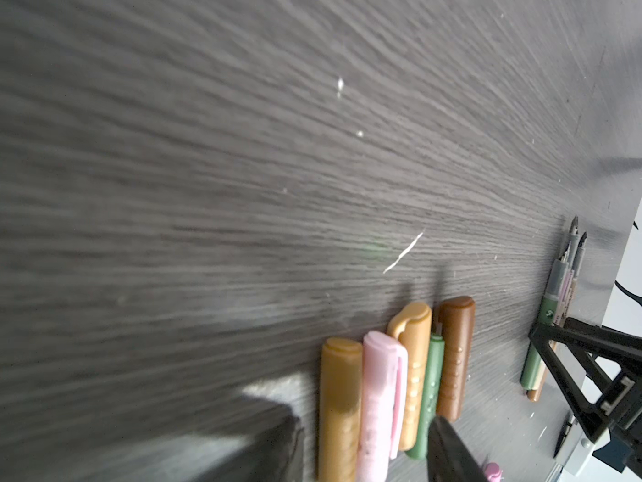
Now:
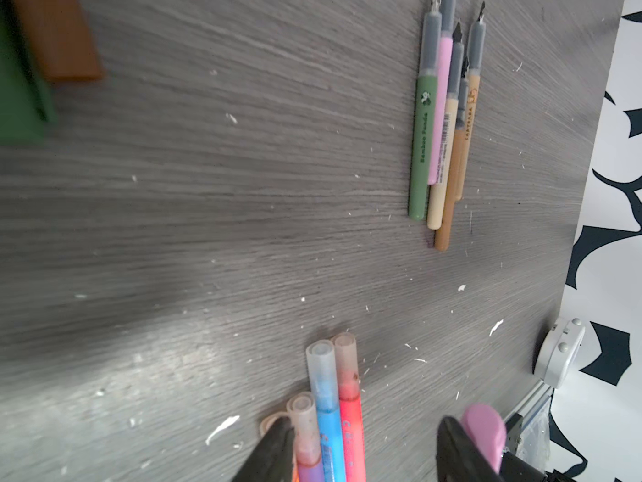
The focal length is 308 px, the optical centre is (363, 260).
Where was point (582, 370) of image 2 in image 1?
[594, 453]
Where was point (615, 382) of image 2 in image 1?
[620, 470]
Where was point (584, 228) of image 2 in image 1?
[602, 329]
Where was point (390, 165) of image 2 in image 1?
[518, 358]
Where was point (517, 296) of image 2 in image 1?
[557, 405]
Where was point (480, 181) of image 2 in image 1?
hidden
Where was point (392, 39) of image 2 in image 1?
[536, 283]
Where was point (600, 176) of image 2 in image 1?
[619, 287]
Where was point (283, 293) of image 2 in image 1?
hidden
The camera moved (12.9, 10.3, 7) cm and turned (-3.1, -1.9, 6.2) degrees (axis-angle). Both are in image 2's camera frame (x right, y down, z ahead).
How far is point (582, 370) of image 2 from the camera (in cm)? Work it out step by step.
Same point in image 1: (594, 453)
Lens distortion: small, but non-square pixels can throw off triangulation
Estimated depth ≈ 60.5 cm
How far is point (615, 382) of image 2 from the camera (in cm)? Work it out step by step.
Same point in image 1: (620, 470)
Lens distortion: small, but non-square pixels can throw off triangulation
Estimated depth ≈ 56.8 cm
